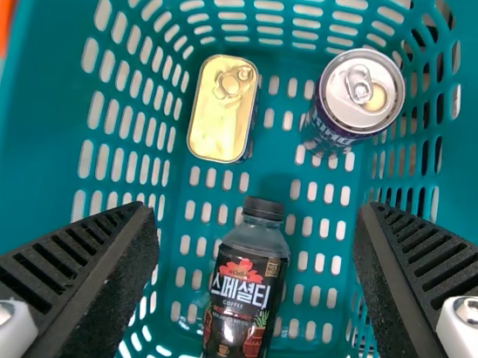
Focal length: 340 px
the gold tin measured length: 101 millimetres
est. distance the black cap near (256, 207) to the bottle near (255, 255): 43 millimetres
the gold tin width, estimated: 58 millimetres
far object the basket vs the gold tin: the gold tin
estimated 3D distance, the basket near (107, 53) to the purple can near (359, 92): 175 millimetres
